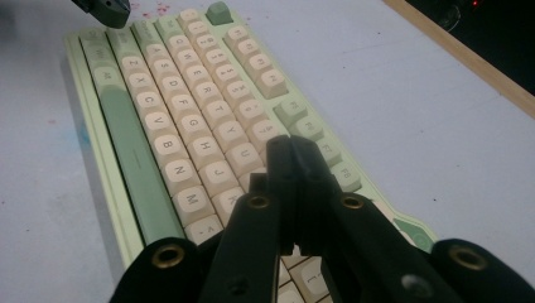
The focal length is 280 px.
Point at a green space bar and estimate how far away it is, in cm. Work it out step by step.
Pixel: (158, 222)
Edge pixels: (122, 171), (153, 159)
Span in pixels = √((153 - 122)² + (171 - 159)²) = 33 px
Physical span ≈ 1.7 cm
Distance = focal length × physical span / span in pixels = 280 × 1.7 / 33 = 14.4 cm
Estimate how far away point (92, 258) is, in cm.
14.3
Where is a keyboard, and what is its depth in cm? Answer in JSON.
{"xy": [189, 96], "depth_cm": 18.2}
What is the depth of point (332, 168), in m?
0.16
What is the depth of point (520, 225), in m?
0.21
